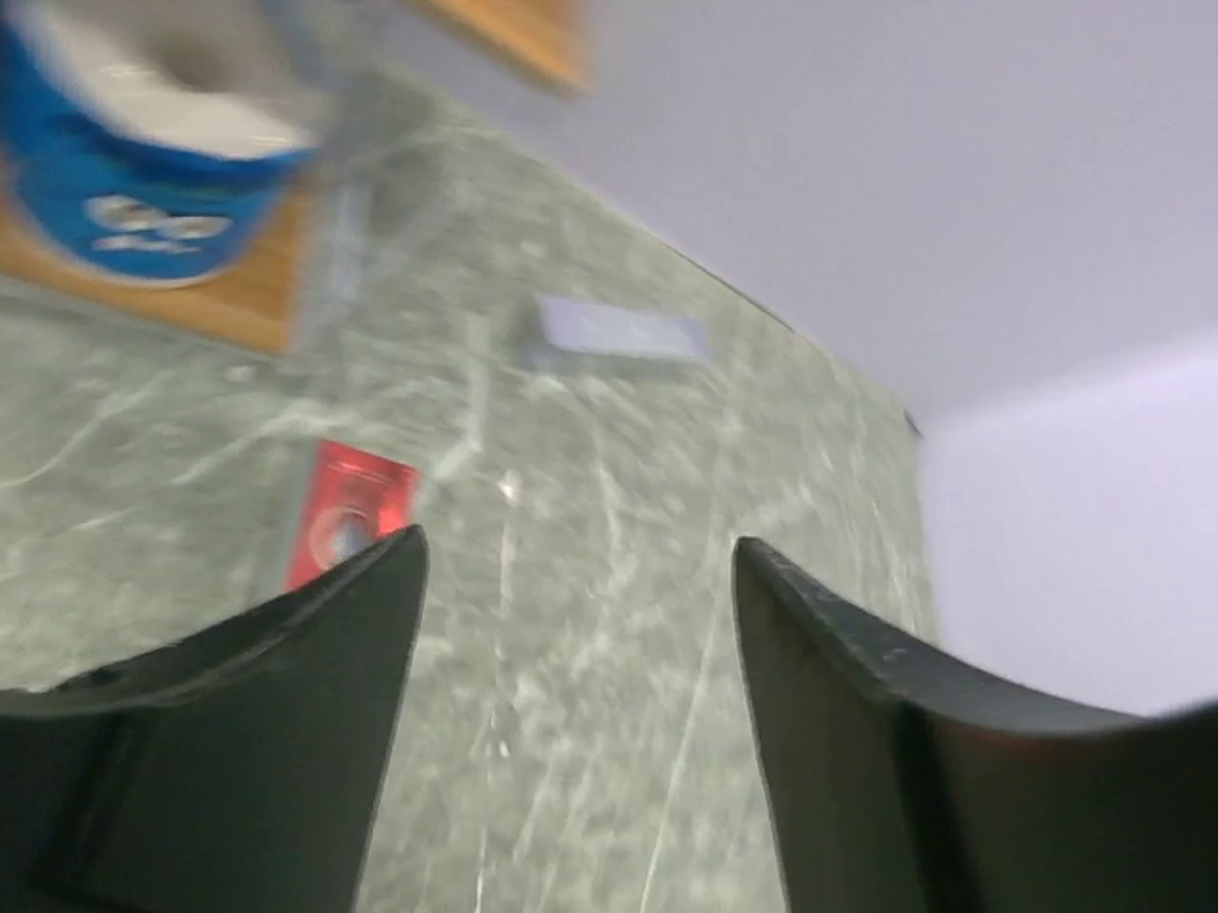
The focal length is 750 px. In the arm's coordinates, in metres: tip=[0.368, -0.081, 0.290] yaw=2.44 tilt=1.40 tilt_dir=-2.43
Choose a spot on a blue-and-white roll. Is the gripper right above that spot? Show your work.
Blue-and-white roll: at (143, 143)
Spot straight below the gripper: (179, 694)
Offset right in the picture ≈ -0.090 m
Offset up in the picture ≈ 0.176 m
Picture right, in the arm's axes = (cos(yaw), sin(yaw)) = (cos(2.44), sin(2.44)) = (-0.764, 0.645)
Picture up, in the arm's axes = (-sin(yaw), cos(yaw)) = (-0.645, -0.764)
Move = offset right × picture right + offset up × picture up = -0.090 × (-0.764, 0.645) + 0.176 × (-0.645, -0.764) = (-0.045, -0.193) m
New position = tip + move = (0.368, -0.081) + (-0.045, -0.193) = (0.323, -0.274) m
Length of the move = √((-0.045)² + (-0.193)²) = 0.198 m
Lined up (within 0.02 m)? 0.198 ≥ 0.02, so no
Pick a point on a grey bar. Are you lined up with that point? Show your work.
Grey bar: at (613, 333)
Spot straight below the gripper: (179, 694)
Offset right in the picture ≈ 0.210 m
Offset up in the picture ≈ 0.273 m
Picture right, in the arm's axes = (cos(yaw), sin(yaw)) = (cos(2.44), sin(2.44)) = (-0.764, 0.645)
Picture up, in the arm's axes = (-sin(yaw), cos(yaw)) = (-0.645, -0.764)
Move = offset right × picture right + offset up × picture up = 0.210 × (-0.764, 0.645) + 0.273 × (-0.645, -0.764) = (-0.337, -0.073) m
New position = tip + move = (0.368, -0.081) + (-0.337, -0.073) = (0.031, -0.154) m
Length of the move = √((-0.337)² + (-0.073)²) = 0.345 m
Lined up (within 0.02 m)? 0.345 ≥ 0.02, so no
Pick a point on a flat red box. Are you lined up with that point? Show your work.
Flat red box: at (353, 518)
Spot straight below the gripper: (179, 694)
Offset right in the picture ≈ 0.048 m
Offset up in the picture ≈ 0.086 m
Picture right, in the arm's axes = (cos(yaw), sin(yaw)) = (cos(2.44), sin(2.44)) = (-0.764, 0.645)
Picture up, in the arm's axes = (-sin(yaw), cos(yaw)) = (-0.645, -0.764)
Move = offset right × picture right + offset up × picture up = 0.048 × (-0.764, 0.645) + 0.086 × (-0.645, -0.764) = (-0.092, -0.035) m
New position = tip + move = (0.368, -0.081) + (-0.092, -0.035) = (0.276, -0.116) m
Length of the move = √((-0.092)² + (-0.035)²) = 0.098 m
Lined up (within 0.02 m)? 0.098 ≥ 0.02, so no
